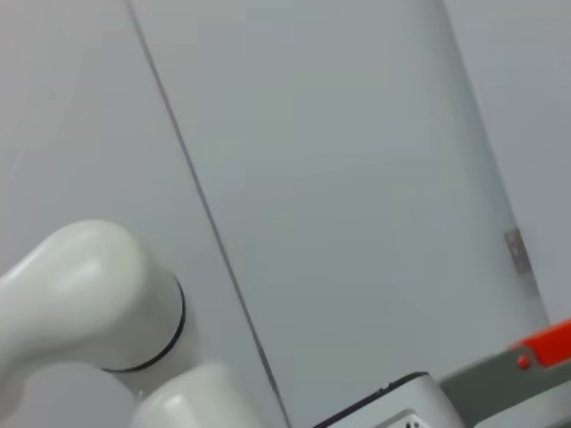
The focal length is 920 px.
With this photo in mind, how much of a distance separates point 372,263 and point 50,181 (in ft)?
0.950

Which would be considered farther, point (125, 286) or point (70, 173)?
point (70, 173)

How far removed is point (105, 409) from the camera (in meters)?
0.806

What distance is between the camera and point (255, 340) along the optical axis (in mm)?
822

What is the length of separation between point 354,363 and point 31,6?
0.414m

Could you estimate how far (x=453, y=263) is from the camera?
0.841m

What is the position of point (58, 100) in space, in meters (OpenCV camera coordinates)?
(-0.189, -0.094, 0.780)

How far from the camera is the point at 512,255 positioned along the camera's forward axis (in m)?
0.845

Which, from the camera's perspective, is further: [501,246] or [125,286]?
[501,246]

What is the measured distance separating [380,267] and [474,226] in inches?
3.74

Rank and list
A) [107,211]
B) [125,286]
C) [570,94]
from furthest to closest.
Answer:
[107,211]
[570,94]
[125,286]

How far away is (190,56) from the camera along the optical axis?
2.602 feet

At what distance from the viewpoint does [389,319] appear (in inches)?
32.98

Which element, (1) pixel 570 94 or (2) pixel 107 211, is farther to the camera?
(2) pixel 107 211

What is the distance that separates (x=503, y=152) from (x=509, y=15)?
128mm

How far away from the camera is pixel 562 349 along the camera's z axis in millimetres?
603

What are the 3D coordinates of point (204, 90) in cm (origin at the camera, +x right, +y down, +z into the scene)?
(-6.9, -10.6, 79.7)

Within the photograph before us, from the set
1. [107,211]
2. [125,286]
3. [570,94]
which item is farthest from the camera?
[107,211]

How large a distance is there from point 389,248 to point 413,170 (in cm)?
7.3

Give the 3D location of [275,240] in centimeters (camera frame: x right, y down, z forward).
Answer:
(-0.9, 2.4, 81.6)

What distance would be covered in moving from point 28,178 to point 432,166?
35.2cm

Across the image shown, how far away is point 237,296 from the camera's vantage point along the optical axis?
2.678ft

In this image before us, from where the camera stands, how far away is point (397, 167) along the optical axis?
82.7cm
